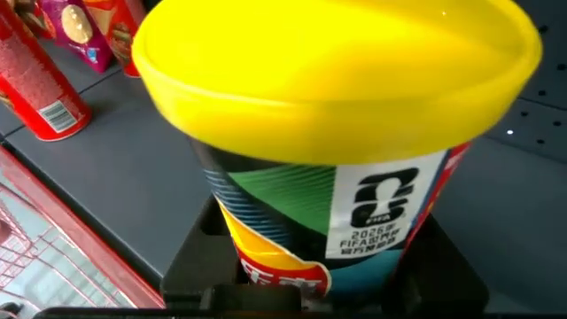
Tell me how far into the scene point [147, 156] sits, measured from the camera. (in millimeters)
~319 mm
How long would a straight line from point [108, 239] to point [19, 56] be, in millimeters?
~197 mm
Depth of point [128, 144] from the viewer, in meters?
~0.332 m
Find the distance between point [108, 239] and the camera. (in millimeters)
~259 mm
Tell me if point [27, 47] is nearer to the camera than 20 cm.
no
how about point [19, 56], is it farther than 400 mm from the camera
no
